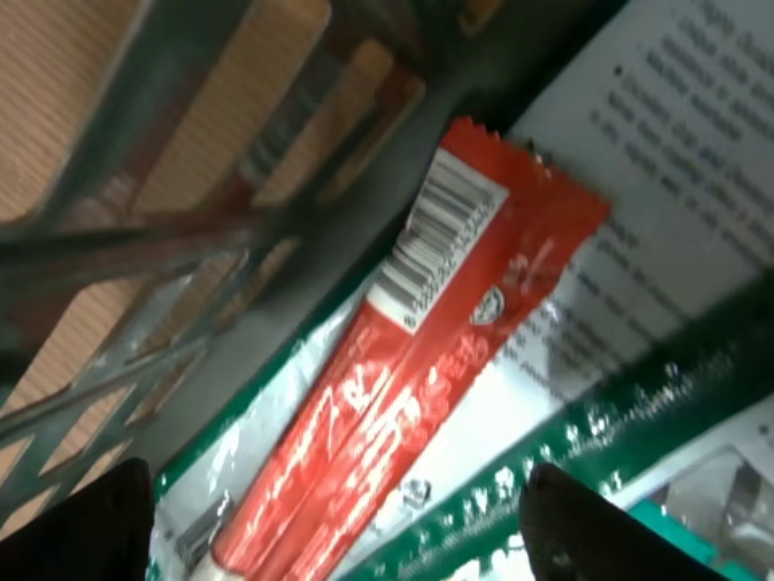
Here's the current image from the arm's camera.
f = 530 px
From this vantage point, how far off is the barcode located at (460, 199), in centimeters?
9.7 cm
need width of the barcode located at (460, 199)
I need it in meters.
0.012 m
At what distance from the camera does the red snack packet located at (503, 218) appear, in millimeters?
96 mm
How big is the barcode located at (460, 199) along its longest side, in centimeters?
3.2 cm
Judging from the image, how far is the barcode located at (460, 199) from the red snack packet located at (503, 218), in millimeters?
9 mm
